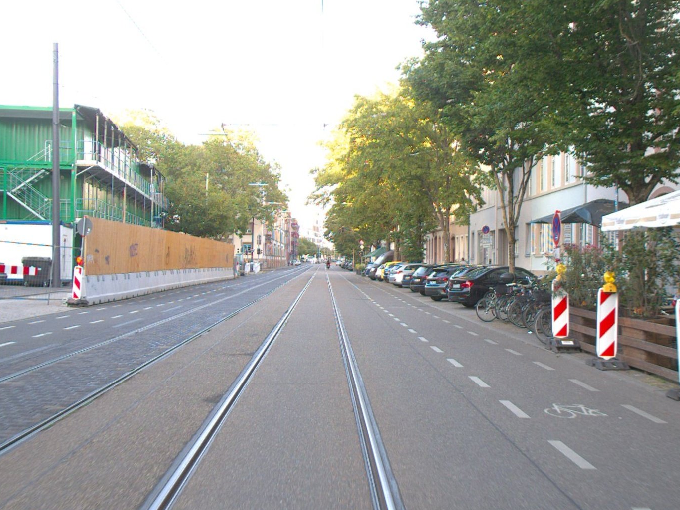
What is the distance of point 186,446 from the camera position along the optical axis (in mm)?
6630

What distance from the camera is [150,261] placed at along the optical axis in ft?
126

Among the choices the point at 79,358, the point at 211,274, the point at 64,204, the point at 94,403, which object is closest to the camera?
the point at 94,403

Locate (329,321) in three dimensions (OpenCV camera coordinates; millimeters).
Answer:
(-275, 1620, 20616)

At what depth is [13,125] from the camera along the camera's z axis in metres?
43.1

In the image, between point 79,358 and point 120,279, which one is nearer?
point 79,358

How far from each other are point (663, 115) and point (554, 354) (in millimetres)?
5310

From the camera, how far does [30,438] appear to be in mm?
6999

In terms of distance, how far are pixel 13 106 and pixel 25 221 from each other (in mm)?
6383

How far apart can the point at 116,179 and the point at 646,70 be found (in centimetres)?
3678

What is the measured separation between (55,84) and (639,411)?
34816mm

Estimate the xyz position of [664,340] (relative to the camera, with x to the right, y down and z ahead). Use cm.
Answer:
(475, 119, 1173)

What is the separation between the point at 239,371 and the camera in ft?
36.7

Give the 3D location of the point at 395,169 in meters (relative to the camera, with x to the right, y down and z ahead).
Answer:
(2.83, -4.15, 40.87)

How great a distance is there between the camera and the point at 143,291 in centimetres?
3640

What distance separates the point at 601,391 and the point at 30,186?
3822 centimetres

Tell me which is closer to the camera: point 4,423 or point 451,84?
point 4,423

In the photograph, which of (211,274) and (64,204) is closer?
(64,204)

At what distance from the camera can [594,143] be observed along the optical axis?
15.8 m

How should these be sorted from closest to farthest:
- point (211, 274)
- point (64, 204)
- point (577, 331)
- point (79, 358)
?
point (79, 358)
point (577, 331)
point (64, 204)
point (211, 274)

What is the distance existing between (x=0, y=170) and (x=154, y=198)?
23.3 metres

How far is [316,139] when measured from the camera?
230 feet

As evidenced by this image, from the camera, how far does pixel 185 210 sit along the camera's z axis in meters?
77.4
